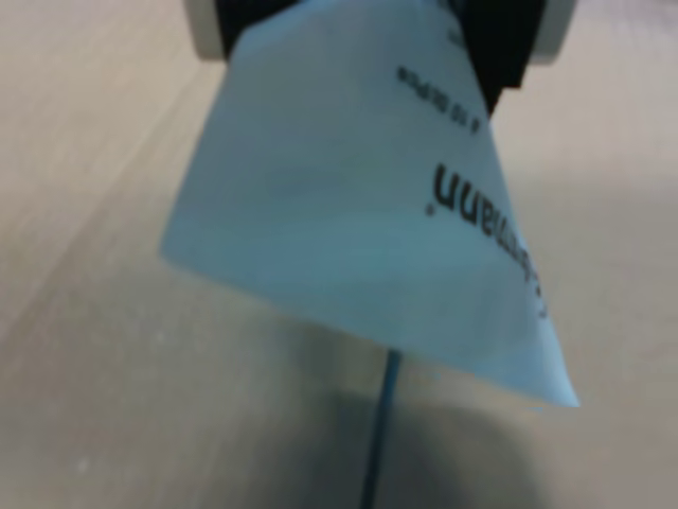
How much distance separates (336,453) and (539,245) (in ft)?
0.239

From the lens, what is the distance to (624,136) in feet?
0.622

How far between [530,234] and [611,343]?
3.4 cm

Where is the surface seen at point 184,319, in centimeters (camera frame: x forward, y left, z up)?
(13.9, 3.3, -1.4)

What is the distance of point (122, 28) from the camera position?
8.84 inches

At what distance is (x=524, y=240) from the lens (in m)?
0.159

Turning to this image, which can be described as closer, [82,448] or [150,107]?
[82,448]

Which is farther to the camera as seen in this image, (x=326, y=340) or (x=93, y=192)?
(x=93, y=192)

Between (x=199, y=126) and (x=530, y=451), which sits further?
(x=199, y=126)

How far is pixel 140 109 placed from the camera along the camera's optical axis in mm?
192

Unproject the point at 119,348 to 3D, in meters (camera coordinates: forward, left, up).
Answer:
(0.134, 0.045, -0.019)

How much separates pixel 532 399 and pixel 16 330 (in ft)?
0.346

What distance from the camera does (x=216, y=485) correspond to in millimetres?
115

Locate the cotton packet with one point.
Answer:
[361,203]

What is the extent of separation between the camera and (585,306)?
14.5cm

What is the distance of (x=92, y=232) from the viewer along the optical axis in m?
0.157

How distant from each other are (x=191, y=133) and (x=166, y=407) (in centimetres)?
8.8

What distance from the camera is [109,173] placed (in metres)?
0.172
